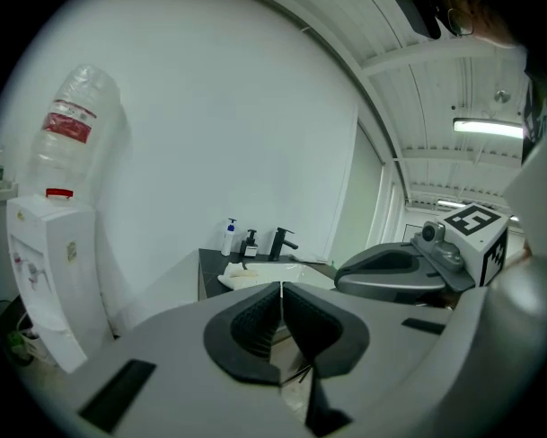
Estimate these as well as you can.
distance from the dark dispenser at [251, 243] to point [270, 210] (cm): 21.4
point [382, 132] distance from viewpoint (cm): 154.3
distance camera to the white pump bottle (cm): 58.3
point [379, 138] distance to camera (cm): 159.3
can see the black tap: Yes.
depth of the white sink (cm): 72.1
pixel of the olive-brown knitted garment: No olive-brown knitted garment in this image.
